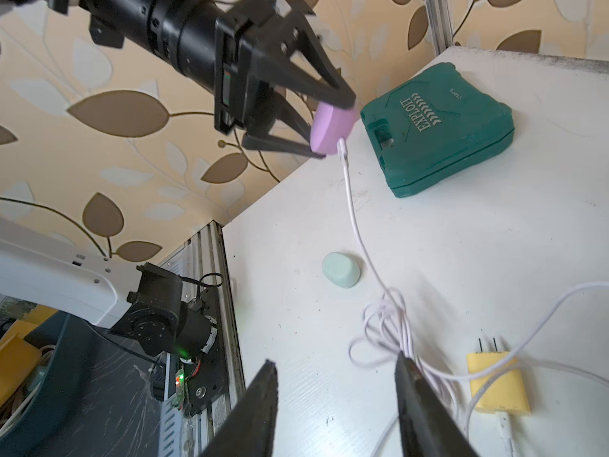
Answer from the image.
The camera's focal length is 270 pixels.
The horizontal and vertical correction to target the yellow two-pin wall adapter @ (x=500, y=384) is 14.3 cm right and 13.4 cm down.
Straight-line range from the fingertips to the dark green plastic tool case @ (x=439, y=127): 40.7 cm.
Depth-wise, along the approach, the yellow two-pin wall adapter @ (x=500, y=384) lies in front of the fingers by 9.0 cm.
